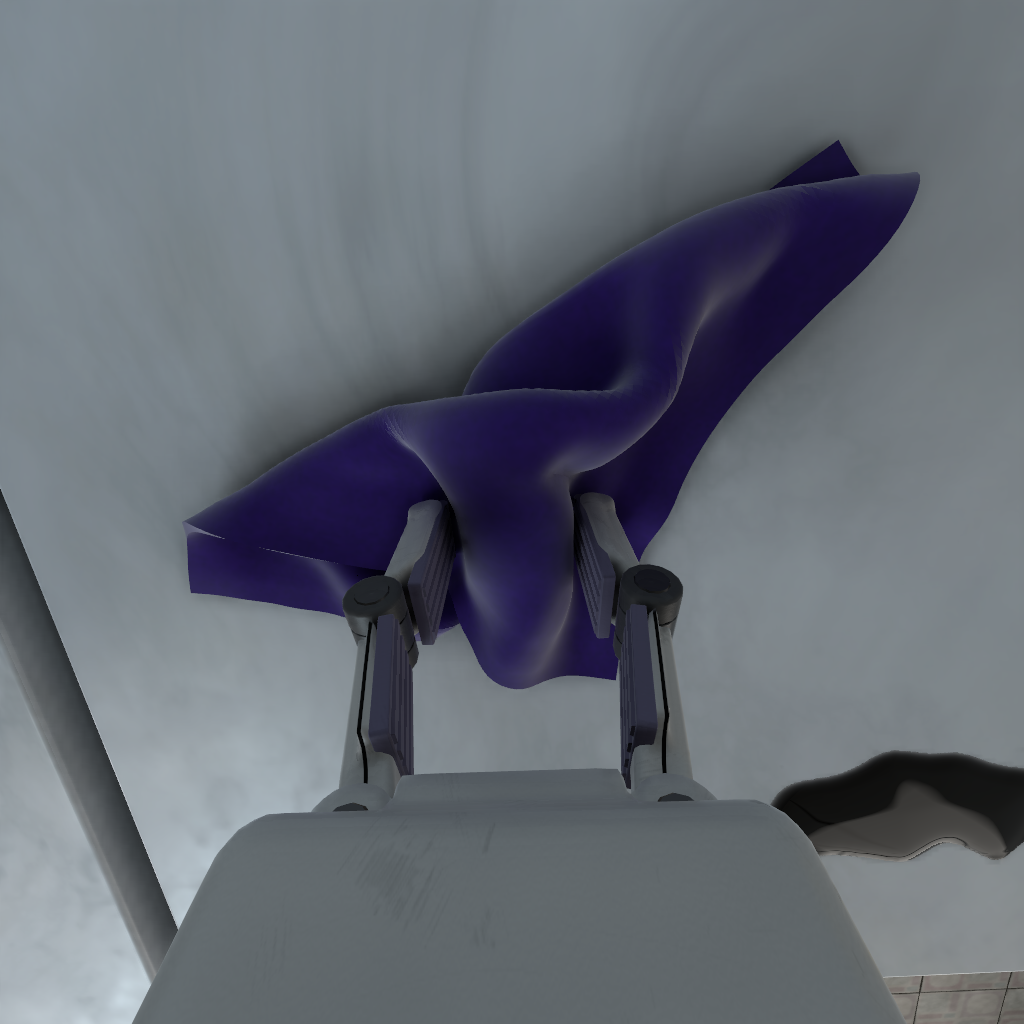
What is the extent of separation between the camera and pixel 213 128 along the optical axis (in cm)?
12.8

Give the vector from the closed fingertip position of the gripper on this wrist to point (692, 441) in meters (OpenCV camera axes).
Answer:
(0.064, -0.037, 0.007)

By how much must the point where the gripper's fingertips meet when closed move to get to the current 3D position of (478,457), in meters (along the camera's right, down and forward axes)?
(-0.009, -0.026, -0.031)

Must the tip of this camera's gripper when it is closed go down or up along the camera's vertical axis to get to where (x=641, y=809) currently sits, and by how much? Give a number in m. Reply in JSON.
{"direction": "down", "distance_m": 0.024}

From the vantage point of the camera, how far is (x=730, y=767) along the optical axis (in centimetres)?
18.2

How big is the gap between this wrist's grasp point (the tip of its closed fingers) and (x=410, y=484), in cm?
4.2

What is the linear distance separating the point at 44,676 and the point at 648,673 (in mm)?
260

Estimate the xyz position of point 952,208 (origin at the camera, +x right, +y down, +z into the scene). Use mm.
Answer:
(142, -98, 130)

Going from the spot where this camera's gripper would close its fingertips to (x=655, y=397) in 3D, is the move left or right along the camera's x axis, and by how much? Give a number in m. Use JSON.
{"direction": "right", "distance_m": 0.037}

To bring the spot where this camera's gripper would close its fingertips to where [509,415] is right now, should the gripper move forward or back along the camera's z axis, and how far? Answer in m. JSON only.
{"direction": "back", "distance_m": 0.035}

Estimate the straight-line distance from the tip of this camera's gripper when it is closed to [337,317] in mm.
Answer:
101

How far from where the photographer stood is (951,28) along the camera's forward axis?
119mm

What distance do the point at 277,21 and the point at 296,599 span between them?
18.7 cm

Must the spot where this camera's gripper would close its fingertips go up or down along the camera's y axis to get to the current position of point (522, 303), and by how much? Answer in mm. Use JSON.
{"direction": "up", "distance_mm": 84}

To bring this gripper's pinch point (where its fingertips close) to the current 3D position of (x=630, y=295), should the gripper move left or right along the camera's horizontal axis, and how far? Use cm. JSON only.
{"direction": "right", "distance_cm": 3.2}

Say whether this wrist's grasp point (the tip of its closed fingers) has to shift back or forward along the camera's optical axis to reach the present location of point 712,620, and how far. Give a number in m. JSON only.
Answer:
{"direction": "forward", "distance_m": 0.029}

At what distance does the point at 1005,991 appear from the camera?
4.265ft

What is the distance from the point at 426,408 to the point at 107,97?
14.3 cm

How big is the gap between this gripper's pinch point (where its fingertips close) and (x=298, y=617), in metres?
0.10

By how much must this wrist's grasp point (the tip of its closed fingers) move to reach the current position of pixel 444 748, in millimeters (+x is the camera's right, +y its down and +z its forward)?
(-31, 95, 46)
